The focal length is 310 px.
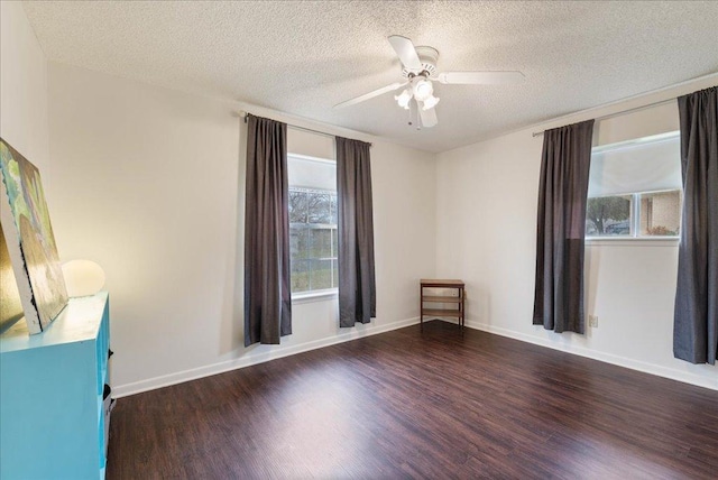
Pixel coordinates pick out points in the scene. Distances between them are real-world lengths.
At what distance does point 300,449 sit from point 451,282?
3.18 metres

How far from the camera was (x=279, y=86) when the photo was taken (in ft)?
9.05

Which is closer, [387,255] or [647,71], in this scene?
[647,71]

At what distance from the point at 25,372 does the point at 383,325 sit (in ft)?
11.9

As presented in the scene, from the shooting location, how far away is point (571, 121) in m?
3.42

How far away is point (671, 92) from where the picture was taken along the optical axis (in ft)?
9.05

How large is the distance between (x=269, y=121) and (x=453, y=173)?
2.84 meters

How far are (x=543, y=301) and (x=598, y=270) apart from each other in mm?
629

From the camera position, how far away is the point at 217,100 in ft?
9.80

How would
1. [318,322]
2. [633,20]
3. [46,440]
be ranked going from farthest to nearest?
1. [318,322]
2. [633,20]
3. [46,440]

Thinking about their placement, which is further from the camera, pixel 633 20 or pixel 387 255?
pixel 387 255

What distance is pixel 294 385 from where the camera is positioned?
274 centimetres

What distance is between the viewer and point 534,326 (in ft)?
12.3

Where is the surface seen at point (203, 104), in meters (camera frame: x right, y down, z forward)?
(-1.47, -1.28, 2.92)

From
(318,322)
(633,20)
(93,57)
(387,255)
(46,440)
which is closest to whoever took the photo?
(46,440)

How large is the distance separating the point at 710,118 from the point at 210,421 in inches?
181

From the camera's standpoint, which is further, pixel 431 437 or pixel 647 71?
pixel 647 71

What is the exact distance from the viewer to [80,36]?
6.72 feet

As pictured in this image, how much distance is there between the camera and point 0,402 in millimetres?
1011

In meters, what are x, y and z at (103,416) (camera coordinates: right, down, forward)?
(-1.37, 0.95, 1.65)

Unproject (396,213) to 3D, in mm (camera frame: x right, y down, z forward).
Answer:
(547, -384, 4477)

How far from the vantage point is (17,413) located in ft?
3.42

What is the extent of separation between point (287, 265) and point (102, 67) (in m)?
2.22
